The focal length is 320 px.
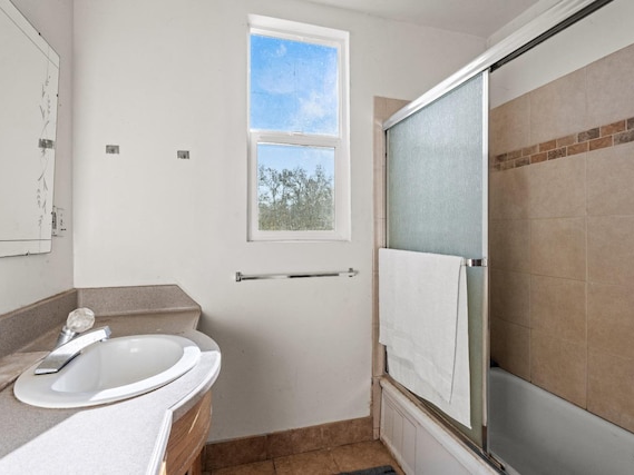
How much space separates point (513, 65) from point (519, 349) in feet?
5.33

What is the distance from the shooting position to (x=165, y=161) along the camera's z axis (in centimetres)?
151

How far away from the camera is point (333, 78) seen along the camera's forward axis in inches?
72.0

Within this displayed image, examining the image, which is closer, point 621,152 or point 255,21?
point 621,152

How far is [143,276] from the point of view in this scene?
1493mm

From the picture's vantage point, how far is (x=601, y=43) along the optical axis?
1.39 m

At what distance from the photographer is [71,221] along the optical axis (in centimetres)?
141

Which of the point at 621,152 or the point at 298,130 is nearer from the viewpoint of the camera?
the point at 621,152

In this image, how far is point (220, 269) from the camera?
1584 mm

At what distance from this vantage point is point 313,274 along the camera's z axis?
67.2 inches

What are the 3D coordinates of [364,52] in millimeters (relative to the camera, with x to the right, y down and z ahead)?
(272, -1051, 1789)

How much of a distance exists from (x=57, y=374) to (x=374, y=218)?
1.48 meters

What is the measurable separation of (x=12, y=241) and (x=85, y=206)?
0.47m

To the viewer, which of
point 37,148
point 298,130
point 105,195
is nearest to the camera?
point 37,148

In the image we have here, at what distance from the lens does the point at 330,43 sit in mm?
1816

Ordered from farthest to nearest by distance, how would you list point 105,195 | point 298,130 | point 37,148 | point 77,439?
point 298,130
point 105,195
point 37,148
point 77,439

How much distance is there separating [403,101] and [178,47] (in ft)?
4.05

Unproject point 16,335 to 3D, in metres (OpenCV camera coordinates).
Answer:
(-0.95, 0.31, 0.99)

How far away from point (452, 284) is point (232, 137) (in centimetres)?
123

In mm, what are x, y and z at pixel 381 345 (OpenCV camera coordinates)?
(370, 618, 1804)

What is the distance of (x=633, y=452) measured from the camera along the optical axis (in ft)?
4.03

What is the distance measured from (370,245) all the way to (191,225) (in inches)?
37.9
